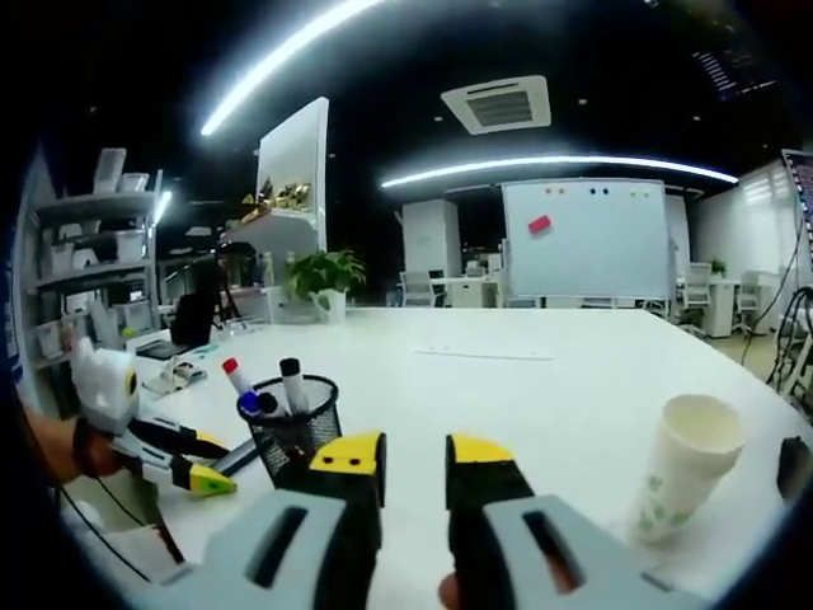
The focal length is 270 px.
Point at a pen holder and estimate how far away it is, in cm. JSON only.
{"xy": [288, 439], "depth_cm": 15.5}
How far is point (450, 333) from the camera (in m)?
0.765
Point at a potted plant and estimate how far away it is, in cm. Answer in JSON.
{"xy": [323, 276], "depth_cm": 99.7}
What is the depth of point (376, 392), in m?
0.412
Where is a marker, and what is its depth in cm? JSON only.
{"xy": [292, 374], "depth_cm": 15.4}
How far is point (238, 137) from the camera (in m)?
2.192
